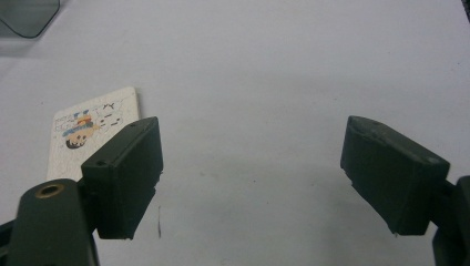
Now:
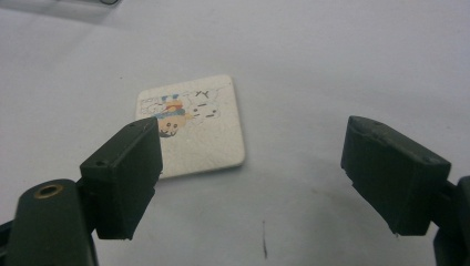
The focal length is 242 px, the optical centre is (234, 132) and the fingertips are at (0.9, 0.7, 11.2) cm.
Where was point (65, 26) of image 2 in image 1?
out of view
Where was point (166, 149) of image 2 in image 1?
[76, 158]
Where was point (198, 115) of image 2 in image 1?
[104, 125]
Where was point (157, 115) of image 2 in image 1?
[70, 130]
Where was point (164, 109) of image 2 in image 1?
[75, 124]
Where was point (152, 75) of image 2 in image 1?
[69, 97]
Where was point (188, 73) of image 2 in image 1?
[101, 90]
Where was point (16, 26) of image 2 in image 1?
out of view
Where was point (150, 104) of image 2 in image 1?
[63, 122]
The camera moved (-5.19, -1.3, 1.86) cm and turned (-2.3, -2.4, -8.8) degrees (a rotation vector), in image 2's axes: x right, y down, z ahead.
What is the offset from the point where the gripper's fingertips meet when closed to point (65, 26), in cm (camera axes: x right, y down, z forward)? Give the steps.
In image 1: out of view, so can't triangulate
Depth ≈ 19.3 cm
Right of the camera ≈ -13.6 cm
Down from the camera ≈ -8.6 cm
From the fingertips = (right, down, depth) - fingertips = (-13.6, -8.6, 19.3) - (0.9, 0.7, 11.2) = (-14.5, -9.3, 8.1) cm
Between the fingers? no
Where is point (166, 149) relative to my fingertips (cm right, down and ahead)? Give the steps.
In image 1: (76, 158)
Lens distortion: small
With the camera's turn undone = (76, 158) rotated by (2.3, 2.4, 8.8) degrees = (89, 125)
Disparity in x = 89 - 166 = -77 px
Pixels from centre = 89 - 234 = -145 px
Depth = (focal length · move right - pixels from centre · move ahead) / disparity = (242 · (-5.19) - (-145) · 1.86) / (-77) = (-1255.98 - (-269.7)) / (-77) = -986.28 / (-77) = 12.8 cm
Right of the camera = (x - centre x) · depth / focal length = (166 - 234) · 12.8 / 242 = -3.6 cm
Down from the camera = (y - centre y) · depth / focal length = (149 - 132) · 12.8 / 242 = 0.9 cm
From the fingertips = (right, down, depth) - fingertips = (-3.6, 0.9, 12.8) - (0.9, 0.7, 11.2) = (-4.5, 0.2, 1.6) cm
Between the fingers? no
